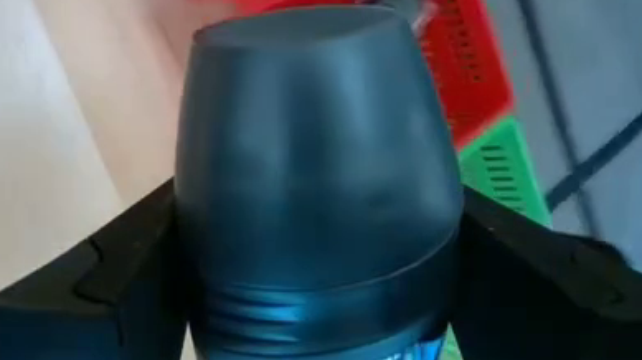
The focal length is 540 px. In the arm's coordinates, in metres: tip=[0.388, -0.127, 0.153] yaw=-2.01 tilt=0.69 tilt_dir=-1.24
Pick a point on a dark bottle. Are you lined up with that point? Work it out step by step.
Dark bottle: at (316, 161)
Spot straight below the gripper: (106, 174)
Gap right in the picture ≈ -0.022 m (measured parallel to the ground, though from here the point appears right of the landing spot)
Gap up in the picture ≈ 0.006 m
Picture right, in the arm's axes = (cos(yaw), sin(yaw)) = (cos(-2.01), sin(-2.01)) = (-0.425, -0.905)
Picture up, in the arm's axes = (-sin(yaw), cos(yaw)) = (0.905, -0.425)
Move = gap right · picture right + gap up · picture up = -0.022 · (-0.425, -0.905) + 0.006 · (0.905, -0.425) = (0.015, 0.017) m
Goal = tip + move = (0.388, -0.127) + (0.015, 0.017) = (0.403, -0.110) m
Distance to move = √(0.015² + 0.017²) = 0.023 m
Lined up (within 0.02 m)? 0.023 ≥ 0.02, so no
